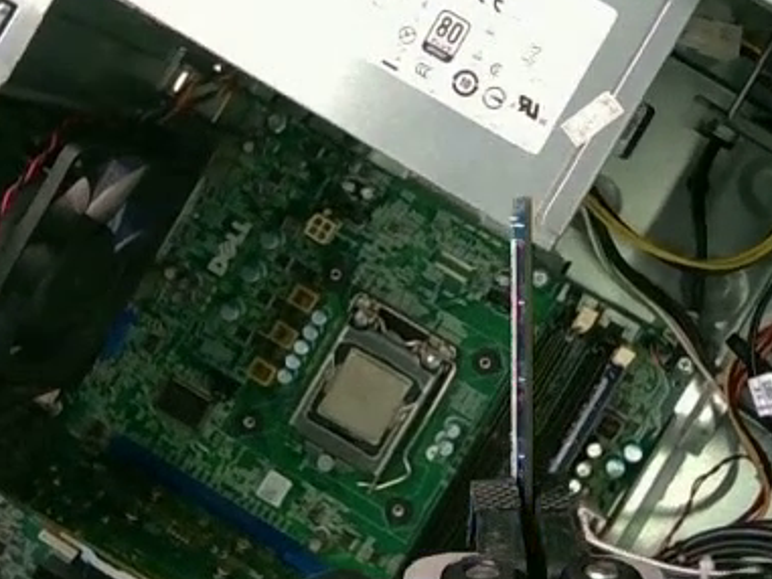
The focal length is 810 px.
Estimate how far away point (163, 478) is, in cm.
33.8
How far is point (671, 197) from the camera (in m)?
0.354
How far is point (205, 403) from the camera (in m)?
0.347
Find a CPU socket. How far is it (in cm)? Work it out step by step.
Position in the image: (379, 379)
Edges: (332, 456), (407, 336)
Size in pixels = sqrt((407 - 332)^2 + (456 - 336)^2) = 142 px
Actual size: about 6.0 cm
Depth = focal length * actual size / size in pixels = 810 * 6.0 / 142 = 34.2 cm
